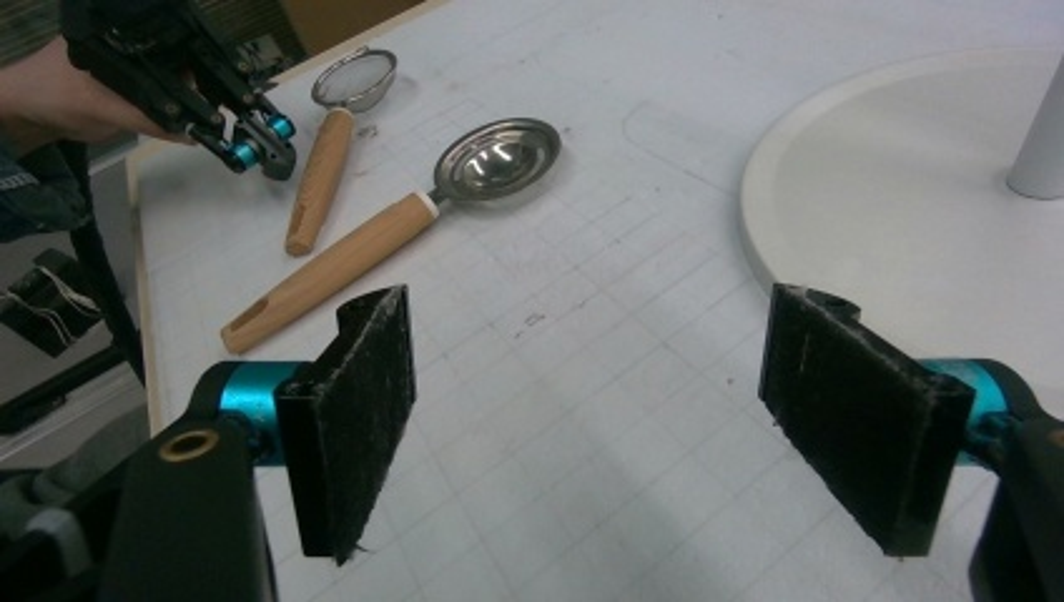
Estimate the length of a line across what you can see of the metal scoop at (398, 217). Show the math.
Actual size ≈ 17.8 cm
Edge pixels: (260, 299), (552, 128)
Size in pixels = √((552 − 260)² + (299 − 128)²) = 338 px
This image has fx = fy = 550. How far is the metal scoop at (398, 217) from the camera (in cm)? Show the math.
Depth = focal length × actual size ÷ size in pixels = 550 × 17.8 ÷ 338 = 29.0 cm
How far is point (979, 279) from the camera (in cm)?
18.1
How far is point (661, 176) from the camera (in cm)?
27.7
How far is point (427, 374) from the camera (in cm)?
22.8
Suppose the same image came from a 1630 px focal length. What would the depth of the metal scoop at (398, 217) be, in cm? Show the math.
Depth = focal length × actual size ÷ size in pixels = 1630 × 17.8 ÷ 338 = 85.8 cm
